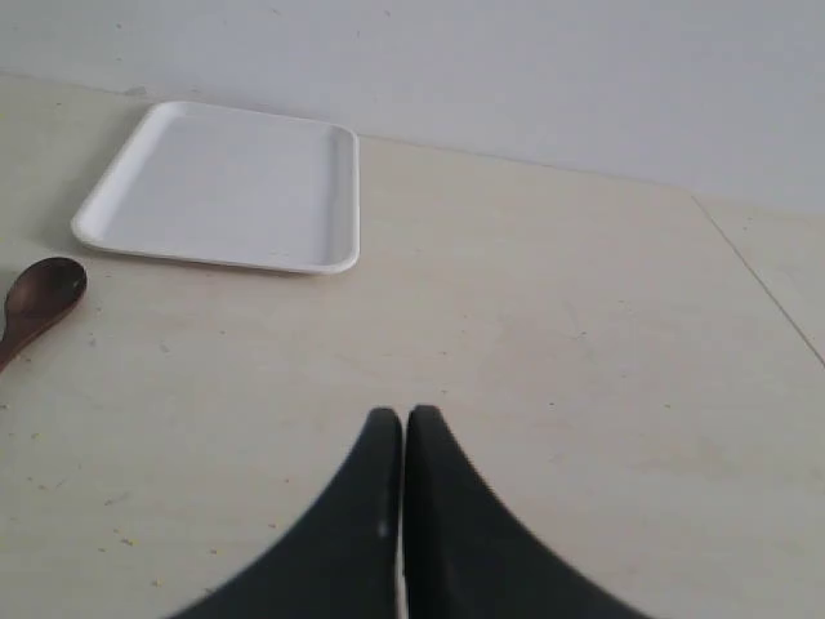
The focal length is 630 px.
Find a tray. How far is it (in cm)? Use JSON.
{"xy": [227, 187], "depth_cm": 52.9}
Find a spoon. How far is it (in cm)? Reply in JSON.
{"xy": [35, 304], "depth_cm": 36.8}
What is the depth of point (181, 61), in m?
0.62
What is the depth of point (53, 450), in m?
0.30
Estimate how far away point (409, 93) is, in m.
0.64
